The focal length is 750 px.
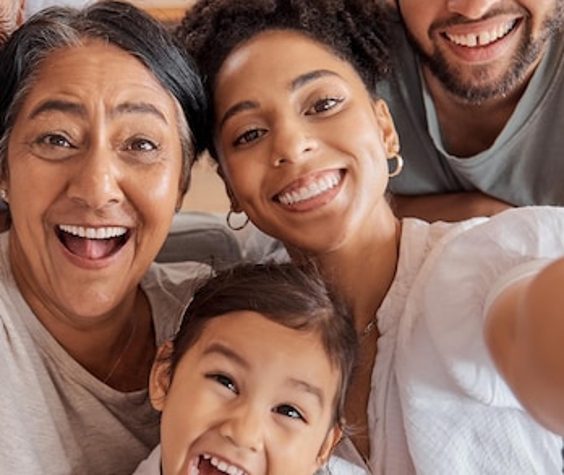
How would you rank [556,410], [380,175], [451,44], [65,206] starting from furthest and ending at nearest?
[451,44]
[380,175]
[65,206]
[556,410]

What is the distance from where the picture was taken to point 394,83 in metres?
1.61

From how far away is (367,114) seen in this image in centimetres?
122

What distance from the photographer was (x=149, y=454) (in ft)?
3.71

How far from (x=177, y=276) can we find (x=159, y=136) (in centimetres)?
31

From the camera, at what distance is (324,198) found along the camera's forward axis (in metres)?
1.16

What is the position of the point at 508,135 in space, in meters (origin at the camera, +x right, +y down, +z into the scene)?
(0.47, -0.22, 1.61)

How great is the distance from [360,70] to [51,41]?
560 mm

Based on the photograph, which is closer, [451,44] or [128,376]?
[128,376]

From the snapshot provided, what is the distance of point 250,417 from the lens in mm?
989

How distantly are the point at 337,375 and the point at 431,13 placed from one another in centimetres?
78

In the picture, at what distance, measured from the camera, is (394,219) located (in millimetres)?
1312

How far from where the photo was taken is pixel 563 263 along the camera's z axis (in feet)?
2.26

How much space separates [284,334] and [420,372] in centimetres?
21

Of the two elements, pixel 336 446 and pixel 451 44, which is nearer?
pixel 336 446

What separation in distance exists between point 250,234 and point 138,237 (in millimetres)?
516

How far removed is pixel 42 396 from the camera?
1028mm

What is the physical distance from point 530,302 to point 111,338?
0.68m

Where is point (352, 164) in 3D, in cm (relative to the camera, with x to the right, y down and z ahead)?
(11, -11, 117)

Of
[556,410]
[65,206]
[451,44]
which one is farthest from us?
[451,44]

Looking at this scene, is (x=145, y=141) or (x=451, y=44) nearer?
(x=145, y=141)

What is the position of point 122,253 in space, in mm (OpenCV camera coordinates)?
(-226, 23, 1044)

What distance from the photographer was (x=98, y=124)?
3.36 ft
